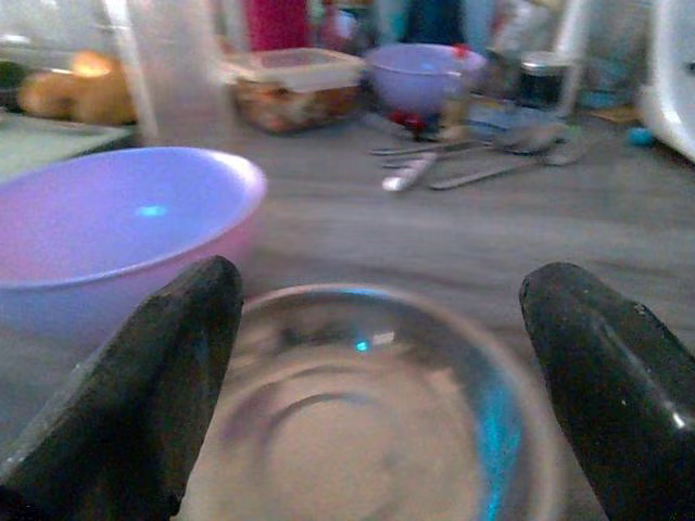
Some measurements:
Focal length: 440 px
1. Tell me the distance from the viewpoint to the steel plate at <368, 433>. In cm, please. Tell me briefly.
14.9 cm from the camera.
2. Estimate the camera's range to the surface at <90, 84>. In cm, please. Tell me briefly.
48.9 cm.
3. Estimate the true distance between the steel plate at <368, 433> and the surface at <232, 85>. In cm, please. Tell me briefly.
Looks like 38.3 cm.
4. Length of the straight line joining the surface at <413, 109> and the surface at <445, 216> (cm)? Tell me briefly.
Approximately 21.3 cm.
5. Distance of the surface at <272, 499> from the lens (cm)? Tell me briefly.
Around 13.0 cm.
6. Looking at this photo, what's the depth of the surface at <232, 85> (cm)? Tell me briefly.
Estimated at 43.1 cm.
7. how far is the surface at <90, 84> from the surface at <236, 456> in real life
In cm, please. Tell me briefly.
Close to 49.9 cm.
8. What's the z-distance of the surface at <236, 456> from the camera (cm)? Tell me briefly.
Close to 14.5 cm.
